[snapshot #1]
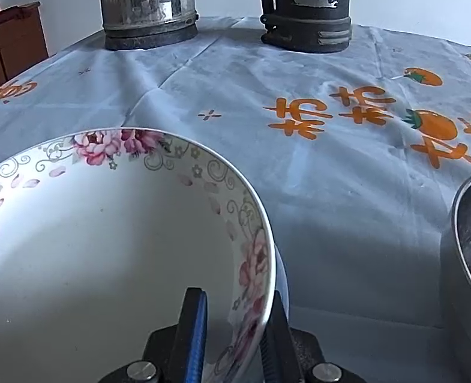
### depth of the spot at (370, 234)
20.3 centimetres

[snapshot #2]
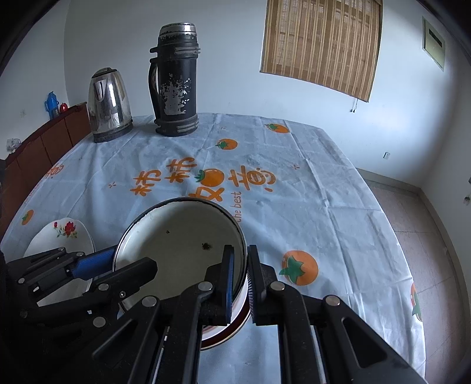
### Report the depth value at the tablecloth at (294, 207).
30.2 centimetres

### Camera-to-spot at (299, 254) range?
23.6 centimetres

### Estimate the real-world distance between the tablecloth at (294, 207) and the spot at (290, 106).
158.7 centimetres

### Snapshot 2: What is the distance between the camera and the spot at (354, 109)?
139.9 centimetres

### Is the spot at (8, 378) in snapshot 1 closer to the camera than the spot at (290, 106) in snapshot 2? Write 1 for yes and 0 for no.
1

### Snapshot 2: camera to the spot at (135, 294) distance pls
11.5 centimetres

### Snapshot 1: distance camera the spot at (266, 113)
32.3 centimetres

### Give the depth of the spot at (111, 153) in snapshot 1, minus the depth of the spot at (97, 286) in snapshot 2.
11.5 centimetres

